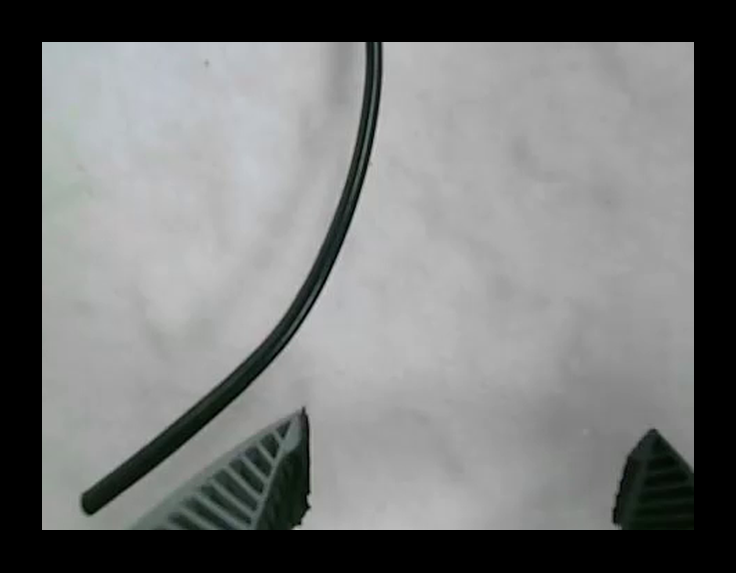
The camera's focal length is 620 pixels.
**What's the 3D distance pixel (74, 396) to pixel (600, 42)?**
A straight line from pixel (74, 396) to pixel (600, 42) would be 146 mm long.

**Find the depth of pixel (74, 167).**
The distance between the camera and pixel (74, 167) comes out to 148 mm.

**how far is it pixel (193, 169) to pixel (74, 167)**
The distance separating pixel (193, 169) and pixel (74, 167) is roughly 29 mm.

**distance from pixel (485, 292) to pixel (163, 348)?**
The estimated distance from pixel (163, 348) to pixel (485, 292) is 78 mm.

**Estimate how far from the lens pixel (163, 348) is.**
Seen from the camera, pixel (163, 348) lies at a depth of 150 mm.

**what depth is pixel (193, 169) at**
The camera is separated from pixel (193, 169) by 147 mm.

